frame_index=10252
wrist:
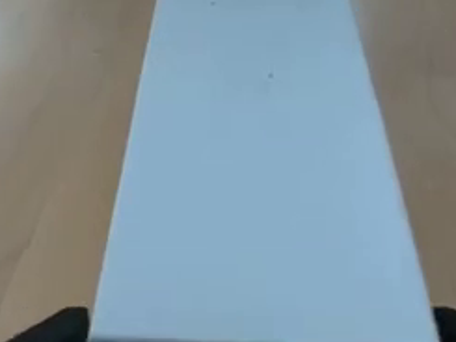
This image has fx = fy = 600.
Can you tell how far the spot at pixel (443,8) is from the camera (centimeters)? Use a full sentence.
From the lens, the spot at pixel (443,8) is about 27.1 cm away.
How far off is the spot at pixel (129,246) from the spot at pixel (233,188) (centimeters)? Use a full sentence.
The straight-line distance between the spot at pixel (233,188) and the spot at pixel (129,246) is 2.2 cm.
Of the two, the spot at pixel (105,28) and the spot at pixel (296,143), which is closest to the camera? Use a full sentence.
Out of the spot at pixel (105,28) and the spot at pixel (296,143), closest to the camera is the spot at pixel (296,143).
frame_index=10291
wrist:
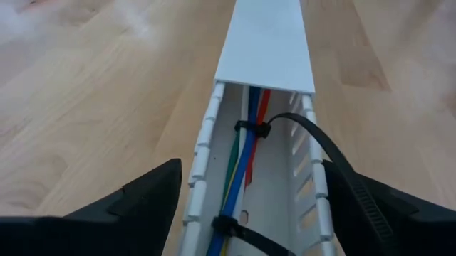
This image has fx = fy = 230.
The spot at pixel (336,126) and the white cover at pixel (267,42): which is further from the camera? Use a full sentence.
In this photo, of the spot at pixel (336,126) and the white cover at pixel (267,42), the more distant one is the spot at pixel (336,126).
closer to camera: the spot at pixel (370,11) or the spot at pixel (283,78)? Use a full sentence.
Comparing the spot at pixel (370,11) and the spot at pixel (283,78), the smaller distance from the camera belongs to the spot at pixel (283,78).
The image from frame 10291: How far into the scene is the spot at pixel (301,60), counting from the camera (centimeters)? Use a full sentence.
Relative to the camera, the spot at pixel (301,60) sits at a depth of 13.0 cm.
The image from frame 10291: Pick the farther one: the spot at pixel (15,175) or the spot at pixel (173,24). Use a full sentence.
Ranking the spot at pixel (15,175) and the spot at pixel (173,24) by depth, the farther comes out as the spot at pixel (173,24).
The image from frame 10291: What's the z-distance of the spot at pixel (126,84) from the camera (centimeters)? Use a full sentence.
Along the camera's viewing axis, the spot at pixel (126,84) is 18.0 cm out.
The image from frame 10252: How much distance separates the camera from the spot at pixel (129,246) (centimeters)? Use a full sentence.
The spot at pixel (129,246) sits 9.7 cm from the camera.
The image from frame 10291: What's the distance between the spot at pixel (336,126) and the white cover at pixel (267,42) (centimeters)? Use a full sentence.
The spot at pixel (336,126) and the white cover at pixel (267,42) sit about 7.9 cm from each other.
